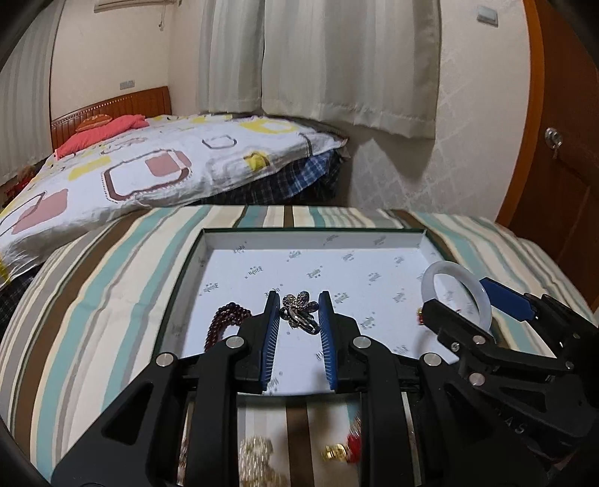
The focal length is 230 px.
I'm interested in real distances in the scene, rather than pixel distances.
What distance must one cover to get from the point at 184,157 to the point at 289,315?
2.172ft

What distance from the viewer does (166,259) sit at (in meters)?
0.29

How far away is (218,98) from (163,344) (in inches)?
57.56

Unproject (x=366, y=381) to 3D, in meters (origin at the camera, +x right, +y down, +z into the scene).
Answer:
(0.021, 0.043, 0.061)

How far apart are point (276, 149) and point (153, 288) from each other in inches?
24.56

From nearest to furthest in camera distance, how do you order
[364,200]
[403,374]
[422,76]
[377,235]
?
[403,374]
[377,235]
[422,76]
[364,200]

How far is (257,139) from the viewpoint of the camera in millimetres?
759

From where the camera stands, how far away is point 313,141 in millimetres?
837

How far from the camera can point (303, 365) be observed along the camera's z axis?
18.6 cm

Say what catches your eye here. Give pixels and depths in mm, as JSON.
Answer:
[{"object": "patterned quilt", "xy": [157, 169], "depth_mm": 532}, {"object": "flower-shaped brooch", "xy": [298, 309], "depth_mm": 121}]

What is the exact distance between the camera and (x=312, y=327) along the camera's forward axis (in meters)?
0.12

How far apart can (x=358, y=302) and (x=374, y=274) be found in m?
0.06

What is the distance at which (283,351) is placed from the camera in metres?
0.20

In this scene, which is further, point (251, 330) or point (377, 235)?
point (377, 235)

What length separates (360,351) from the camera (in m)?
0.07

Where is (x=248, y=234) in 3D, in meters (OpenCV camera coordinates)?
(-0.069, -0.010, 0.302)

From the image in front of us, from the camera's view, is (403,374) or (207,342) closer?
(403,374)

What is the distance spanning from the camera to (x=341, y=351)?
0.241 ft
